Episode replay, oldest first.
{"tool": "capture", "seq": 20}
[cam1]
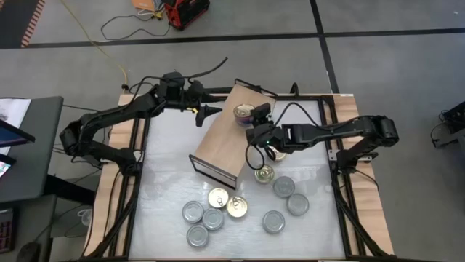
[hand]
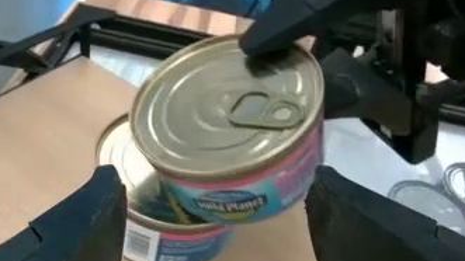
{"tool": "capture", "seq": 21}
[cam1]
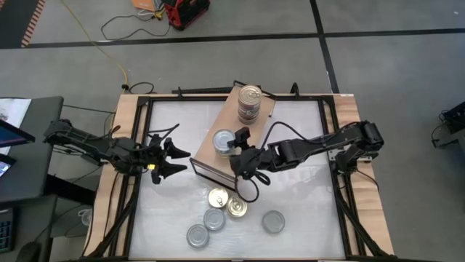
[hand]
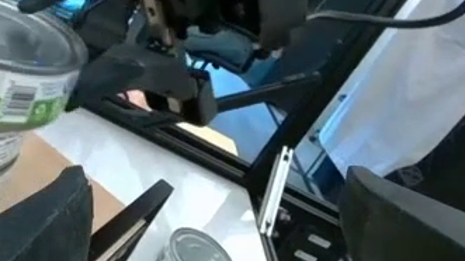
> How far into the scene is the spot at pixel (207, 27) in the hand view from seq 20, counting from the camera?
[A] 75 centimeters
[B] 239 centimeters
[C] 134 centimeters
A
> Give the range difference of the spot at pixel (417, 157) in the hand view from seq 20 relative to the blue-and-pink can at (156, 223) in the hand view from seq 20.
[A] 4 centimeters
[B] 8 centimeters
B
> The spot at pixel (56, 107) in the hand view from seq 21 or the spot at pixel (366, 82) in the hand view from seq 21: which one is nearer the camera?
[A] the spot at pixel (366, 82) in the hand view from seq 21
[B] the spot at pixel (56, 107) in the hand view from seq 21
B
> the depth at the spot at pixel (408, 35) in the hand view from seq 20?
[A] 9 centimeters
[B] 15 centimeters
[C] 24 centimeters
C
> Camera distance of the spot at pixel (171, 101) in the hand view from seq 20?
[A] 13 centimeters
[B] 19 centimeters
B
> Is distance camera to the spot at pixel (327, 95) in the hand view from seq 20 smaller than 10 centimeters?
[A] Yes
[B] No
B
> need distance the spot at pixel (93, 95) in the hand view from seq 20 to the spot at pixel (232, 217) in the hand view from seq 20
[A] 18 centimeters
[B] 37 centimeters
A
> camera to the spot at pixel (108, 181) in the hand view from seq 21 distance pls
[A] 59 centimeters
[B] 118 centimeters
A
